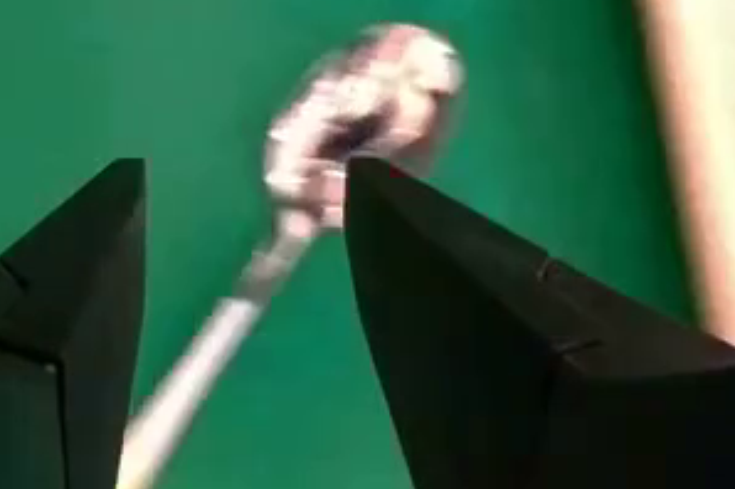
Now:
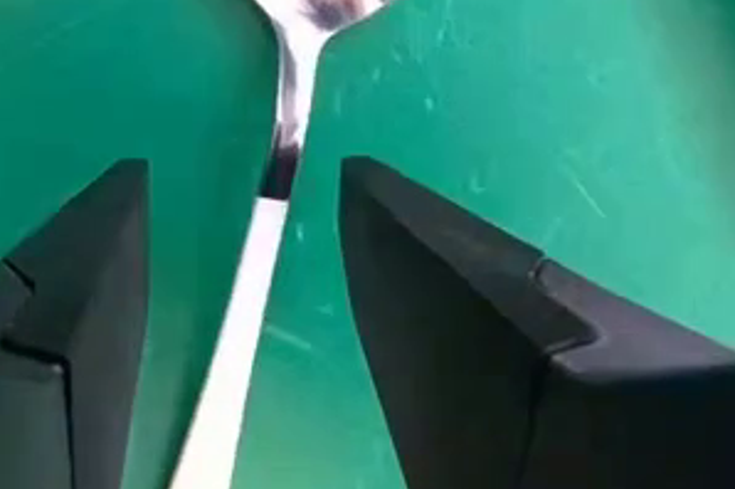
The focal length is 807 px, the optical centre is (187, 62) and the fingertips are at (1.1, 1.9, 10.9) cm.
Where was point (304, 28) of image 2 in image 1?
[295, 215]
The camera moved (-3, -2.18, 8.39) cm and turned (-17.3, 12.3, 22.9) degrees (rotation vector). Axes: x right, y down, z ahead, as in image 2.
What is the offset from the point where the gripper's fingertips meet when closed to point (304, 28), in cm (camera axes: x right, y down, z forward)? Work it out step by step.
Same point in image 1: (295, 215)
Lens distortion: small
With the camera's turn undone = (295, 215) rotated by (17.3, -12.3, -22.9) degrees = (126, -45)
Shift in x = 126 - 304 = -178 px
Pixels from centre = 126 - 187 = -61 px
Depth = (focal length * move right - pixels from centre * move ahead) / shift = (807 * (-3) - (-61) * 8.39) / (-178) = (-2421 - (-511.79)) / (-178) = -1909.21 / (-178) = 10.7 cm
Right of the camera = (x - centre x) * depth / focal length = (304 - 187) * 10.7 / 807 = 1.6 cm
Down from the camera = (y - centre y) * depth / focal length = (28 - 62) * 10.7 / 807 = -0.5 cm
Offset = (right, down, depth) - fingertips = (1.6, -0.5, 10.7) - (1.1, 1.9, 10.9) = (0.5, -2.4, -0.2) cm
Between the fingers? no
